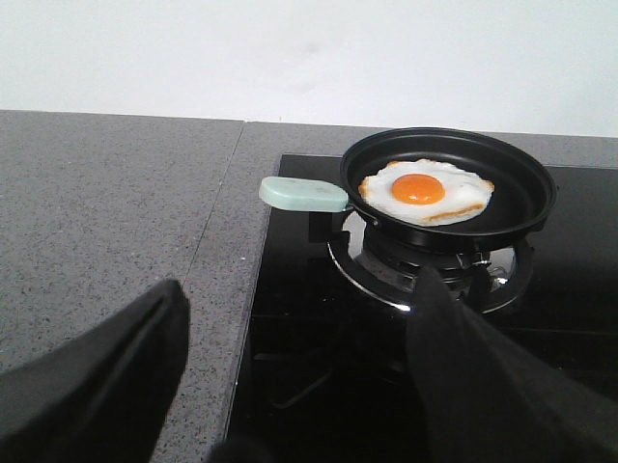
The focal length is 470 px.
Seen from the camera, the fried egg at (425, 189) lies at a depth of 0.38 m.
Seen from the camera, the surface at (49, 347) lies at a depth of 0.34 m.
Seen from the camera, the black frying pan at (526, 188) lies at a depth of 0.39 m.
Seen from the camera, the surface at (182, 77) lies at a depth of 0.64 m.
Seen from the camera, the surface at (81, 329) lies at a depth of 0.35 m.
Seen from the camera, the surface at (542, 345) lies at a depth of 0.35 m.
